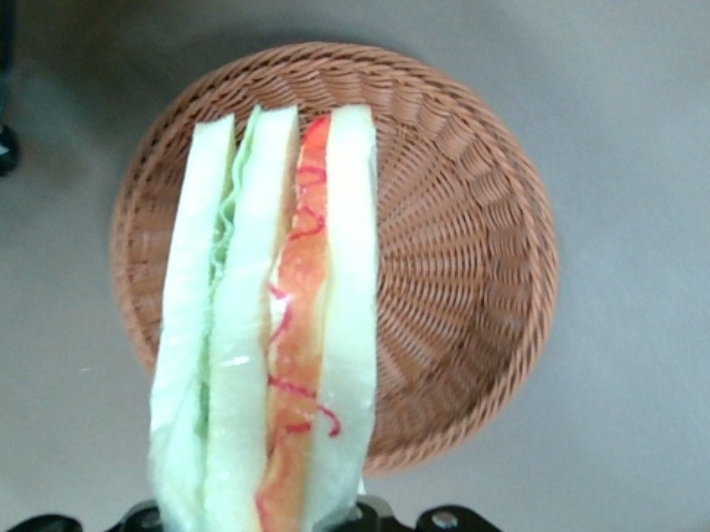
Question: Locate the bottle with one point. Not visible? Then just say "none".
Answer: none

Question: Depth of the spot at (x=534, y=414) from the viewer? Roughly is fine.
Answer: ~44 cm

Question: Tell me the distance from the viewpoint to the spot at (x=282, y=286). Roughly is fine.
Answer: ~11 cm

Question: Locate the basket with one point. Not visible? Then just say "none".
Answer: (x=464, y=248)

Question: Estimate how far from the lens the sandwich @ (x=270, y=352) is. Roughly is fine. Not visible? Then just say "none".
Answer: ~11 cm

